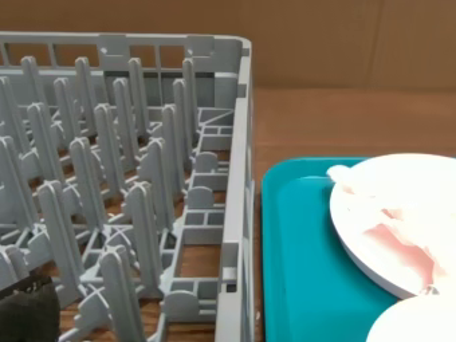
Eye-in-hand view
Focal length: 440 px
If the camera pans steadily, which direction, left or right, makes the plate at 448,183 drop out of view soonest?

Left

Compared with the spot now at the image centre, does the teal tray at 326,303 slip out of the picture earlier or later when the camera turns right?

Later

